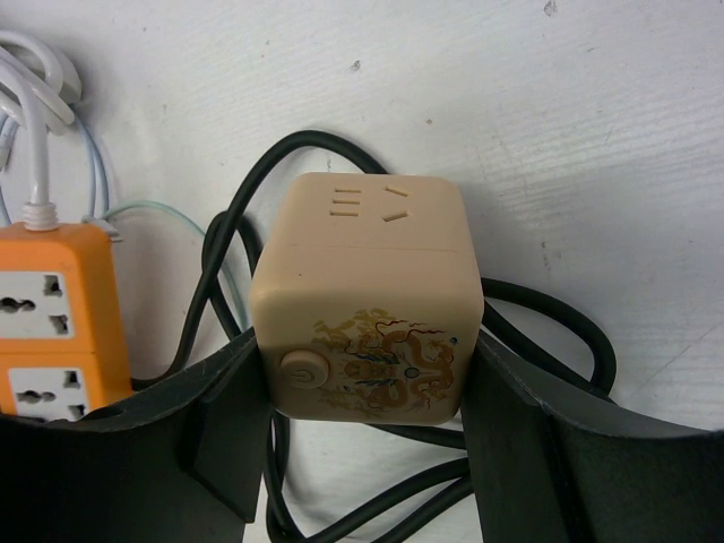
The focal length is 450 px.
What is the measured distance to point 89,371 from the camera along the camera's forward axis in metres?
0.205

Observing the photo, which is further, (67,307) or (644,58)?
(67,307)

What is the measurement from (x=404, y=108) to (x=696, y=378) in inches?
5.65

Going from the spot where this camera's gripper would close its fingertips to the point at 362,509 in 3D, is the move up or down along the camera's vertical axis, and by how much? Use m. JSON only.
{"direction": "down", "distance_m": 0.083}

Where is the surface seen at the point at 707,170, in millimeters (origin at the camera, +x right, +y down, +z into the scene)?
(106, -34, 139)

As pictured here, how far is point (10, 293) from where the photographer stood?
19.2 centimetres

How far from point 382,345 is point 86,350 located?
0.162 metres

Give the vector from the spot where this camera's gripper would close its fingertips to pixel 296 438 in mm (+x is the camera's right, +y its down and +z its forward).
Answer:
(-37, 65, 80)

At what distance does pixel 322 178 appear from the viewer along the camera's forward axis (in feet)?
0.468

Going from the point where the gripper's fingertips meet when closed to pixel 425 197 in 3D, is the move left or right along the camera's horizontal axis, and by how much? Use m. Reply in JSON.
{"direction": "right", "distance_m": 0.018}

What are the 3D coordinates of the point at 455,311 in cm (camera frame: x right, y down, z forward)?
(2.0, 0.8, 10.4)

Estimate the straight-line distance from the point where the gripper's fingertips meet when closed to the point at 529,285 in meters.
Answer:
0.065

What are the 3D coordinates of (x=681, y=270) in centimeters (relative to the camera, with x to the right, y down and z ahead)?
(10.3, -0.3, 14.6)

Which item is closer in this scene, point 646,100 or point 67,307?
point 646,100

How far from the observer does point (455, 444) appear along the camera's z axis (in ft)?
0.596

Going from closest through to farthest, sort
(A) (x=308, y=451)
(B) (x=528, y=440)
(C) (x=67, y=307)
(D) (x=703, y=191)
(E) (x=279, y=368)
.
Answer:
1. (B) (x=528, y=440)
2. (E) (x=279, y=368)
3. (D) (x=703, y=191)
4. (C) (x=67, y=307)
5. (A) (x=308, y=451)

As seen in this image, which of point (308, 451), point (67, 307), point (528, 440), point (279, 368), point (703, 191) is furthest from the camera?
point (308, 451)

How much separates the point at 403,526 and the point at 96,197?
0.831 ft

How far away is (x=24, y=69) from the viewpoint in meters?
0.242

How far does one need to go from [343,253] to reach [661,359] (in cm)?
11.9

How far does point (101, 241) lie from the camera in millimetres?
205

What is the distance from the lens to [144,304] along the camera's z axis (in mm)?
266

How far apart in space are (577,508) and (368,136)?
157mm

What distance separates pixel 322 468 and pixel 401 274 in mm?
157

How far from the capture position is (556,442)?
67mm

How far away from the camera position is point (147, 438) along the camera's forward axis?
0.064 meters
